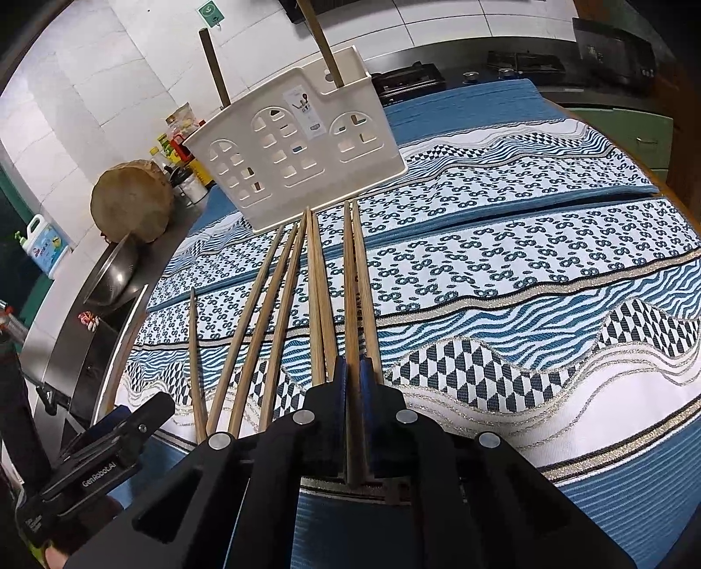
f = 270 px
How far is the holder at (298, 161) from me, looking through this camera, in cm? 23.1 centimeters
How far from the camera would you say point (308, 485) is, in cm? 12.1 centimeters
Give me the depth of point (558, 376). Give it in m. 0.099 meters
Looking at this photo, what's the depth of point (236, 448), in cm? 6.7 centimeters
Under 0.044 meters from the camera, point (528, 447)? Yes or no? No
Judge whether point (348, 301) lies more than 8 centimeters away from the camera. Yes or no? Yes
